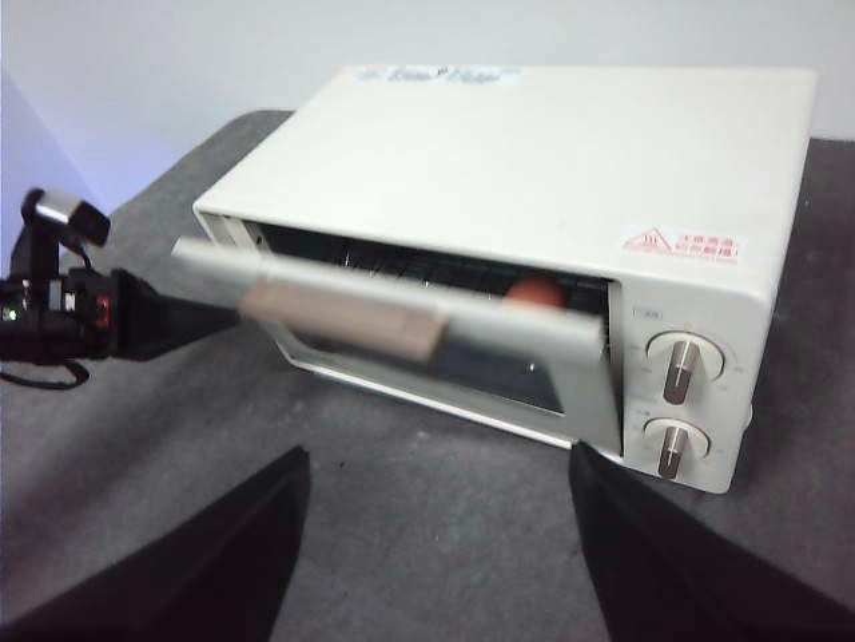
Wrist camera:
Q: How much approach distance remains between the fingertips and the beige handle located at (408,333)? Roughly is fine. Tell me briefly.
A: About 19 centimetres, forward only.
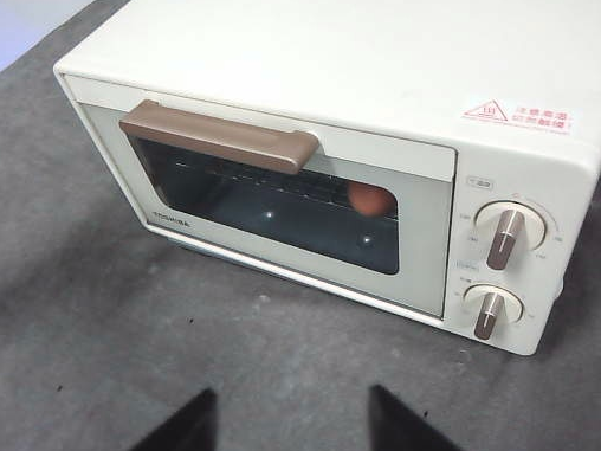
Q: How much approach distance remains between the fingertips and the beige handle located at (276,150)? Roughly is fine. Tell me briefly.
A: About 21 centimetres, forward only.
